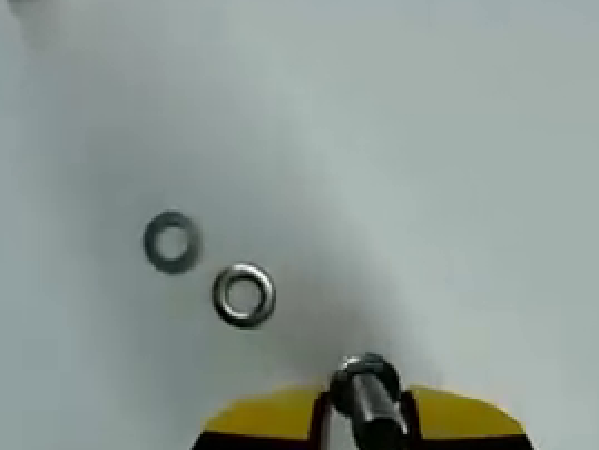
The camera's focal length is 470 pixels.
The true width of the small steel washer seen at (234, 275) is 1.9 cm.
